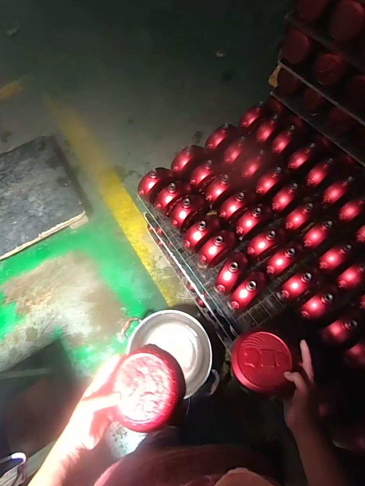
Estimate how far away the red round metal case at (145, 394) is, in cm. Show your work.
Endpoints: (147, 344), (147, 433)
Real span ≈ 16.0 cm
Span in pixels = 433 − 344 = 89 px
Focal length ≈ 280 px
Distance from the camera = focal length × real span ÷ span in pixels = 280 × 16.0 ÷ 89 = 50.3 cm
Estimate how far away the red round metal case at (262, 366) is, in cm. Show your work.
Endpoints: (262, 330), (262, 394)
Real span ≈ 13.3 cm
Span in pixels = 394 − 330 = 64 px
Distance from the camera = focal length × real span ÷ span in pixels = 280 × 13.3 ÷ 64 = 58.2 cm
